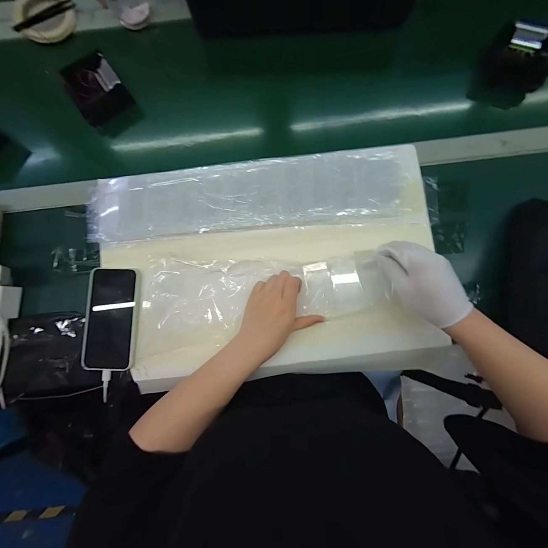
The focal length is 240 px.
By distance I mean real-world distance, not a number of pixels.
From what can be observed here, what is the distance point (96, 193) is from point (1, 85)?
388 mm

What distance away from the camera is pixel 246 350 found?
0.338 metres

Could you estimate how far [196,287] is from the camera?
1.252ft

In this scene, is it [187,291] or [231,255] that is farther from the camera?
[231,255]

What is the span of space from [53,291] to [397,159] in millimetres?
597

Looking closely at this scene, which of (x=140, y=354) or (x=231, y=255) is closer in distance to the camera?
(x=140, y=354)

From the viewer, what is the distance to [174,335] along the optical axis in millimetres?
375

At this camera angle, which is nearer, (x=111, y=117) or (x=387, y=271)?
(x=387, y=271)

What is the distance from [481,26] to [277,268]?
1.696 feet

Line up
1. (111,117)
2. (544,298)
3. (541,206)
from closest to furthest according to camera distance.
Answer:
(544,298) < (541,206) < (111,117)

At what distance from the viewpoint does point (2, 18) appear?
0.435 m

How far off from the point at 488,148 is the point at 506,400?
38.6 centimetres

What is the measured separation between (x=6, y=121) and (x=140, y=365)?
2.030 feet

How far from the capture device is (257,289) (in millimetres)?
373

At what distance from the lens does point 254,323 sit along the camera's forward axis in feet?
1.152

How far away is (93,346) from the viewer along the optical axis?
37.9 centimetres

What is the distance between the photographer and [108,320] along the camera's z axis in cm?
38.4

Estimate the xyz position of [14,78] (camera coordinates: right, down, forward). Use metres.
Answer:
(-0.551, -0.414, 0.513)

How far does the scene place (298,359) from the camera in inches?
14.52

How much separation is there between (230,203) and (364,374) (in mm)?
402

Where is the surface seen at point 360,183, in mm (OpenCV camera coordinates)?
(136, -143, 380)

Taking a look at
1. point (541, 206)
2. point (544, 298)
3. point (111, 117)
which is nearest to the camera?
point (544, 298)

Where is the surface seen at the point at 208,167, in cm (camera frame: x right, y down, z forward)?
(-10.5, -17.0, 38.8)
